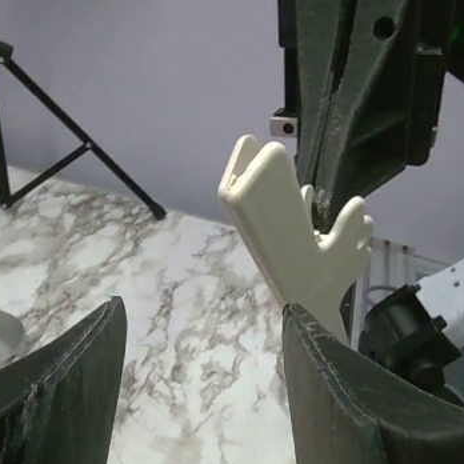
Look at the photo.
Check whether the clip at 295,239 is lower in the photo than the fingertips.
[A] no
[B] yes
[A]

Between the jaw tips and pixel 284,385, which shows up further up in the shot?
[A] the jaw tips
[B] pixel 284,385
[A]

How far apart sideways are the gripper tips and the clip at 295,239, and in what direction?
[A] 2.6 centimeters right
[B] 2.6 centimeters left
[A]

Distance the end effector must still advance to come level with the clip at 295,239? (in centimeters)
1.4 centimeters.

